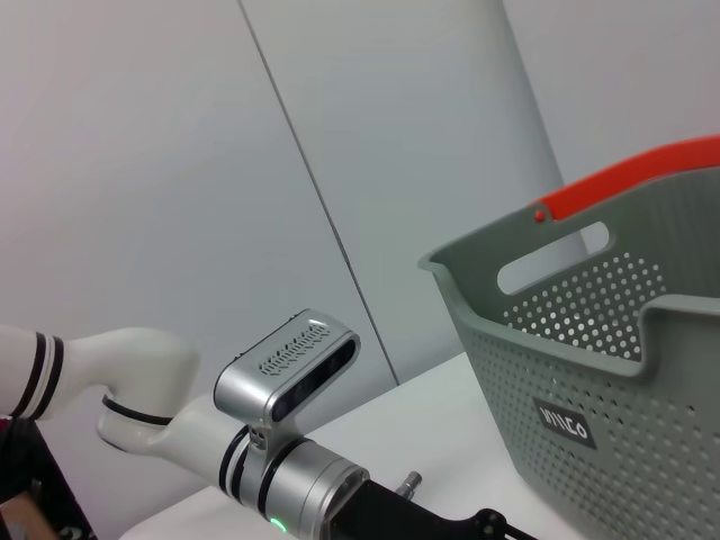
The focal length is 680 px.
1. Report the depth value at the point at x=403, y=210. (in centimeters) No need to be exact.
85
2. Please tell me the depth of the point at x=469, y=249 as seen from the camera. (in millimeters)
559
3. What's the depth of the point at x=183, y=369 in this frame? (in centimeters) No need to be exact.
52
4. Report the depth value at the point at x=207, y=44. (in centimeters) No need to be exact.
77
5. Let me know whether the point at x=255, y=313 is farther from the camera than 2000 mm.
nope
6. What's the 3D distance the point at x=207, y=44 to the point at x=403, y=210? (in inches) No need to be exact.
12
